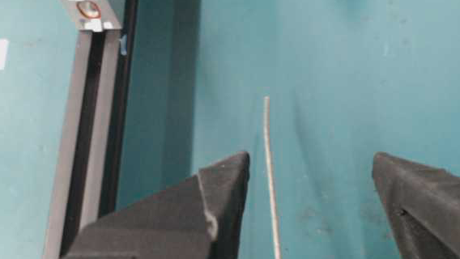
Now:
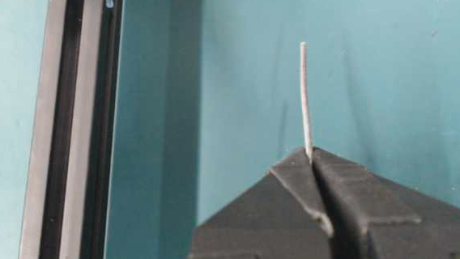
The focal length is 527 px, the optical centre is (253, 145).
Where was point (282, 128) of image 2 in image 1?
[258, 154]
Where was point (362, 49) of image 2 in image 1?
[324, 93]
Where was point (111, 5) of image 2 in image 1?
[124, 53]
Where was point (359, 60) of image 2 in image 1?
[322, 101]
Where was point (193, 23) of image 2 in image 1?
[188, 69]
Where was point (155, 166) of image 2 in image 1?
[153, 183]
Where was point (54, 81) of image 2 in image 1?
[78, 110]
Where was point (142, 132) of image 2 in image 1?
[144, 155]
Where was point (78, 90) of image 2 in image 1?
[97, 117]
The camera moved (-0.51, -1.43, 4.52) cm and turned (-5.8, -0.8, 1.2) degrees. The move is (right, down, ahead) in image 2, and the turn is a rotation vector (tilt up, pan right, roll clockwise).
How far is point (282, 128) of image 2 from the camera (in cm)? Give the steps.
Same point in image 1: (258, 154)
Lens distortion: small
Corrected for the turn = (258, 154) rotated by (5.8, 0.8, -1.2) degrees = (265, 100)
Parallax in y = 100 - 128 = -28 px
Pixels from centre = 100 - 145 = -45 px
Depth = (focal length * move down - pixels from centre * move ahead) / parallax = (527 * (-1.43) - (-45) * 4.52) / (-28) = (-753.61 - (-203.4)) / (-28) = -550.21 / (-28) = 19.7 cm
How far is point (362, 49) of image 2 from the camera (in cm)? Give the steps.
Same point in image 1: (324, 93)
Lens distortion: small
Corrected for the turn = (324, 93) rotated by (5.8, 0.8, -1.2) degrees = (331, 37)
Parallax in x = 331 - 362 = -31 px
Pixels from centre = 331 - 253 = 78 px
Depth = (focal length * move right - pixels from centre * move ahead) / parallax = (527 * (-0.51) - 78 * 4.52) / (-31) = (-268.77 - 352.56) / (-31) = -621.33 / (-31) = 20.0 cm
